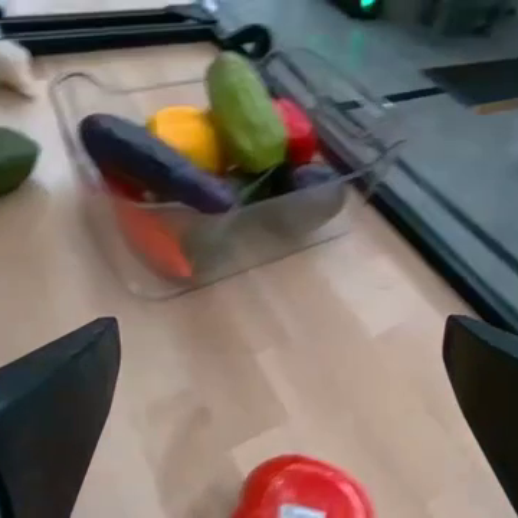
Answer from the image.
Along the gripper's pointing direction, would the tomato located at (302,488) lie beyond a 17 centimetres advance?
Nope.

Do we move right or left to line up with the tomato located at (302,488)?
Right.

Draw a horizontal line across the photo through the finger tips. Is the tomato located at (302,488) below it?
Yep.

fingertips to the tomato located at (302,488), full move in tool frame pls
Right by 2.2 centimetres, down by 12.4 centimetres, forward by 7.5 centimetres.

